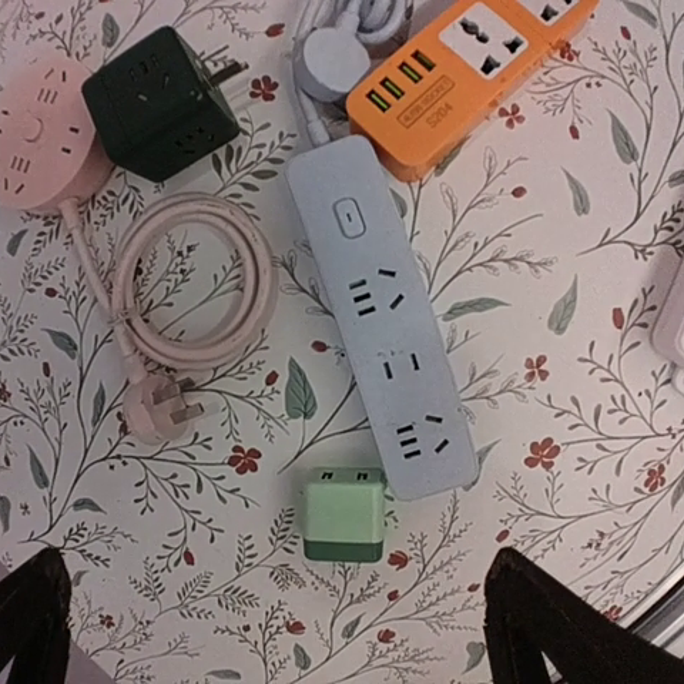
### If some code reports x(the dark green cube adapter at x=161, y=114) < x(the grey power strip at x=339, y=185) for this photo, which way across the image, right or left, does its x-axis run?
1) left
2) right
2)

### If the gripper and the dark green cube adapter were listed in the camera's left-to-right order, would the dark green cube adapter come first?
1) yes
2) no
1)

